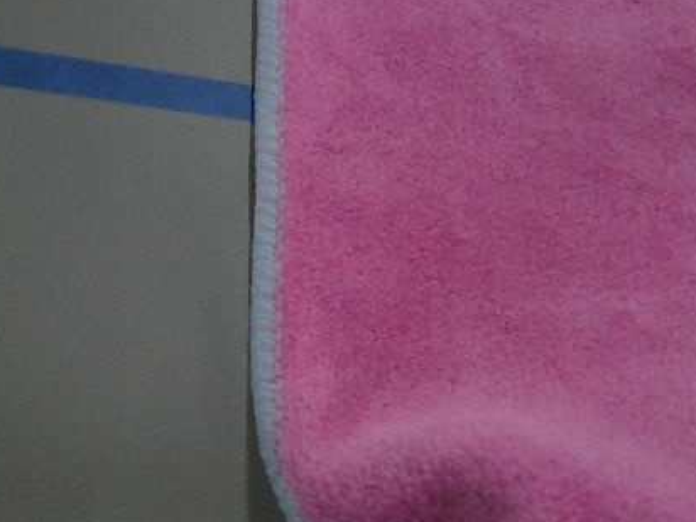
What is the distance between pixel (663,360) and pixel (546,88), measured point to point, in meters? 0.086
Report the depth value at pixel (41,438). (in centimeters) 17.5
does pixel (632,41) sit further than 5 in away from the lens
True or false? True
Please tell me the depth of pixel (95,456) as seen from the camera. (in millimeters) 177
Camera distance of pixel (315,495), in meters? 0.180
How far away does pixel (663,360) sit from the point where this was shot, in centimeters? 21.4
